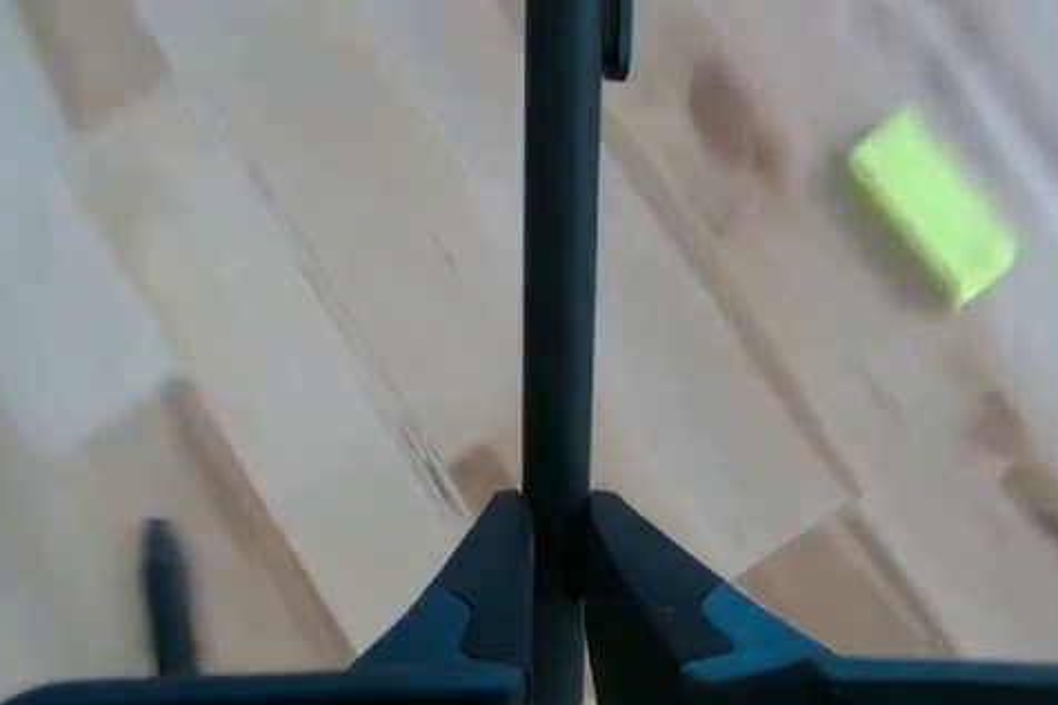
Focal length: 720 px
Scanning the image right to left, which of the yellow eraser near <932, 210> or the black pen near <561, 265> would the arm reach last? the black pen
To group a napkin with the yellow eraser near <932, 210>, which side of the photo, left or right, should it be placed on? right
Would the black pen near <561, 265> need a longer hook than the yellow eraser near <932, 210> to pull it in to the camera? no
